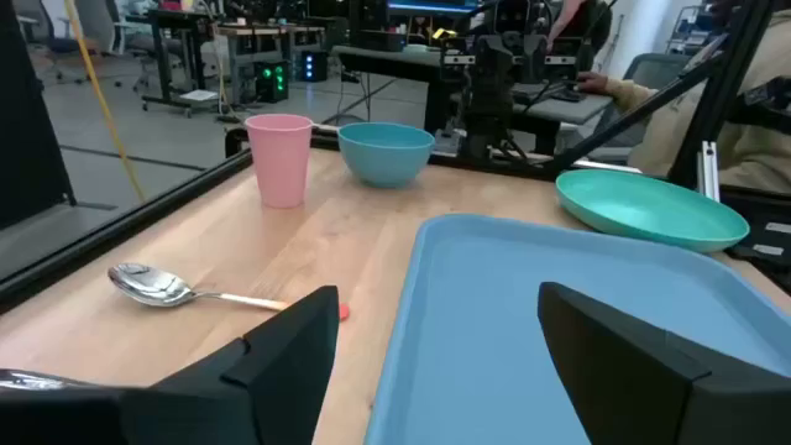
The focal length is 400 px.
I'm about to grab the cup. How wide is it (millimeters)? 66 millimeters
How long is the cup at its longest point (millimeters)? 125 millimeters
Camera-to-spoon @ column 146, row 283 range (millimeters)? 337 millimeters
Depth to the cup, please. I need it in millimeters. 478 millimeters
